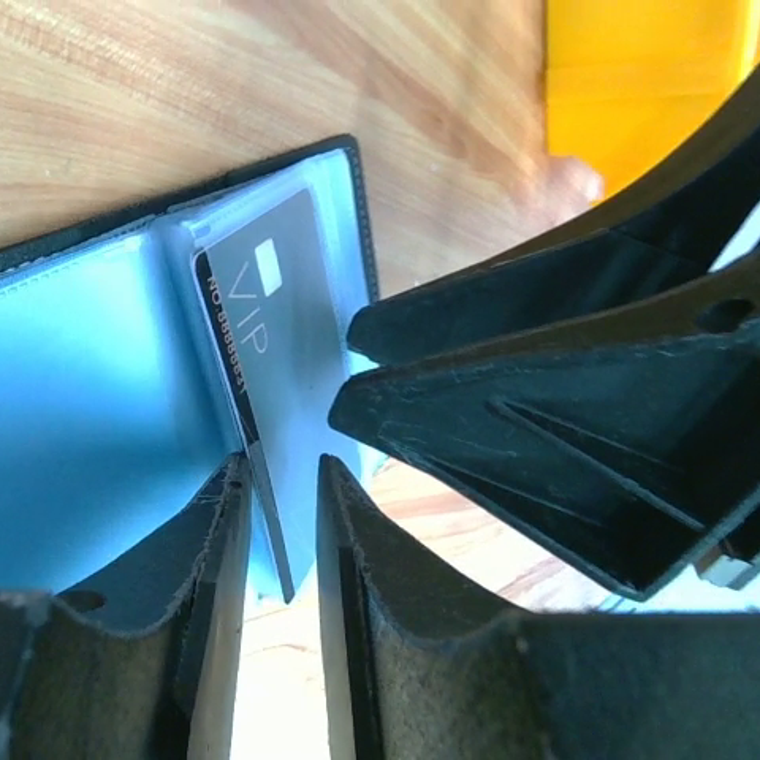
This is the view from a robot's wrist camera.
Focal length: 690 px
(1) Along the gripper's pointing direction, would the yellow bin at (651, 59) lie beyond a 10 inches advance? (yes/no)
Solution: no
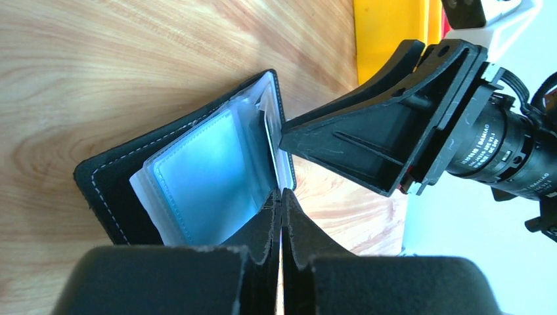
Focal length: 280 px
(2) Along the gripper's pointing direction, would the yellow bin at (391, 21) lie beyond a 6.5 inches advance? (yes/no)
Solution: yes
